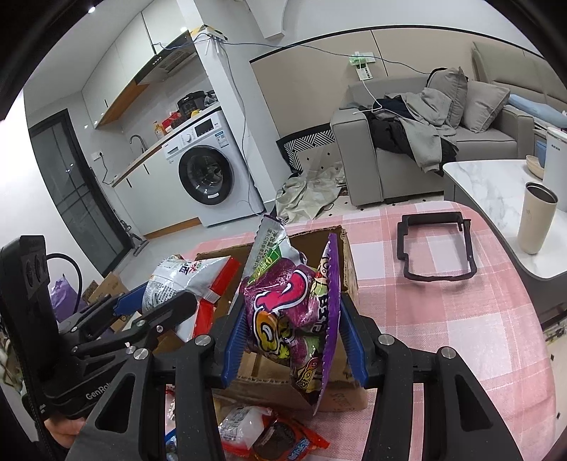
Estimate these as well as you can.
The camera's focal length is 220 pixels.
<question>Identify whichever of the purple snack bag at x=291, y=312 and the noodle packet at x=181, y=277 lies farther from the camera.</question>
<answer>The noodle packet is the more distant one.</answer>
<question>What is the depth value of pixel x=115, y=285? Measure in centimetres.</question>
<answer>That's 115.2 cm.</answer>
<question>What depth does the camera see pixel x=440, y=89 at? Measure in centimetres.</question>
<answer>Depth: 95.1 cm.</answer>
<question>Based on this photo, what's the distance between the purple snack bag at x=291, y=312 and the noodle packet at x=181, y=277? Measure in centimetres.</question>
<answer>10.9 cm or so.</answer>
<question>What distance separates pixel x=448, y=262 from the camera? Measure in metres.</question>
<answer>Pixel x=448, y=262 sits about 0.260 m away.</answer>
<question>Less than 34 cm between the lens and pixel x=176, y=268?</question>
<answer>yes</answer>
